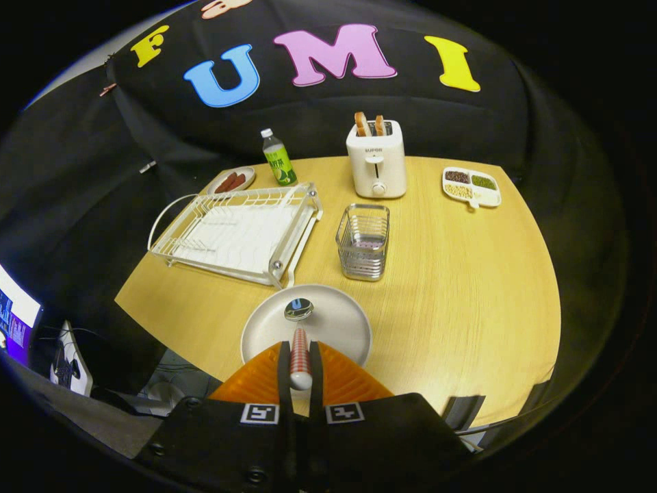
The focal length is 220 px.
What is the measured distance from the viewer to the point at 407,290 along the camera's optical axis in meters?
0.325

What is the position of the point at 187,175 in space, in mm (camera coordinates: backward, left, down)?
(-942, 712, -435)

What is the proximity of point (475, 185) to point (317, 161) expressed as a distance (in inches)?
19.85

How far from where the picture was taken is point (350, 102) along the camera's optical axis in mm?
585

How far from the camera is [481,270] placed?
31.4cm

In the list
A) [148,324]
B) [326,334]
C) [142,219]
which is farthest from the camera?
[142,219]

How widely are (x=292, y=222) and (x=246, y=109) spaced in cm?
64.1

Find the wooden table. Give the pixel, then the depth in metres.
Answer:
[460, 301], 0.288 metres

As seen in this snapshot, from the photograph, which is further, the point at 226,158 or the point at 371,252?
the point at 226,158

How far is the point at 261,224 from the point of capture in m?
0.512

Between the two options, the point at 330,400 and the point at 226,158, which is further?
the point at 226,158

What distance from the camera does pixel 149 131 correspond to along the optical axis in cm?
67.8

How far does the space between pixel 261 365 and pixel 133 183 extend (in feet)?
3.880

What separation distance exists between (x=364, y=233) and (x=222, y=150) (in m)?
0.816

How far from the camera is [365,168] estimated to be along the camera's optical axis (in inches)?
17.06

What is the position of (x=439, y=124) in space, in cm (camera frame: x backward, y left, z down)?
(-58.3, -39.0, -47.4)

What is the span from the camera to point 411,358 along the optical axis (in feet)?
0.812

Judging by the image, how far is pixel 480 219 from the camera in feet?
1.284
